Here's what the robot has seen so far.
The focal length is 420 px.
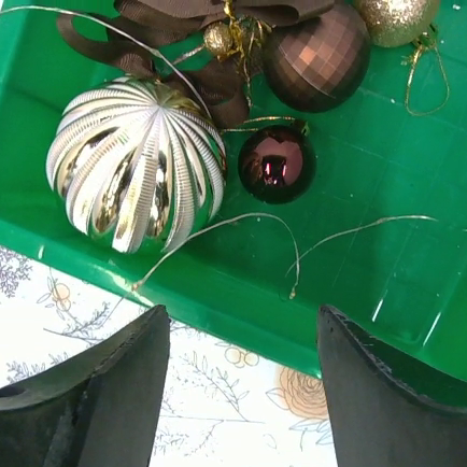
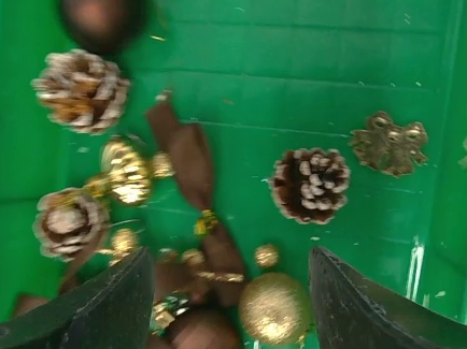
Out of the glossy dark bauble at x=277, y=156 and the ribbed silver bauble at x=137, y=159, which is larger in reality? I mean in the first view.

ribbed silver bauble

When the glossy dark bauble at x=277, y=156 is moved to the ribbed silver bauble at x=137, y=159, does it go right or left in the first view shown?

left

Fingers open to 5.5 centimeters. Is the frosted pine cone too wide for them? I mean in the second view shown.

No.

